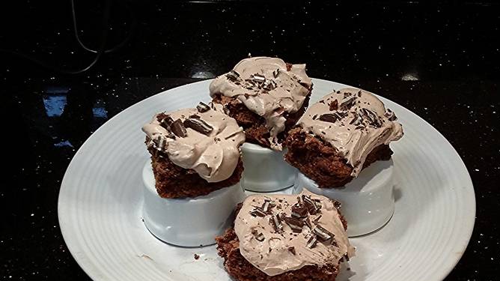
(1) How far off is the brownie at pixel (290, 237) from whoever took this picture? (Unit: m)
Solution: around 0.611 m
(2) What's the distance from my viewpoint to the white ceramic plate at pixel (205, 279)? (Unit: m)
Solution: around 0.647 m
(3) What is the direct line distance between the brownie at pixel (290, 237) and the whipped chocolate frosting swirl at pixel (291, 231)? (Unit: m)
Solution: around 0.006 m
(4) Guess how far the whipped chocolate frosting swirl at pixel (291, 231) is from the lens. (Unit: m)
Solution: around 0.615 m
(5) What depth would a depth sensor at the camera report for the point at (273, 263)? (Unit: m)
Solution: around 0.603 m
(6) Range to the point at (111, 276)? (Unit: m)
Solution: around 0.611 m
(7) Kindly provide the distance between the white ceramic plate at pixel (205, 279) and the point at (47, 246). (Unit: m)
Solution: around 0.120 m
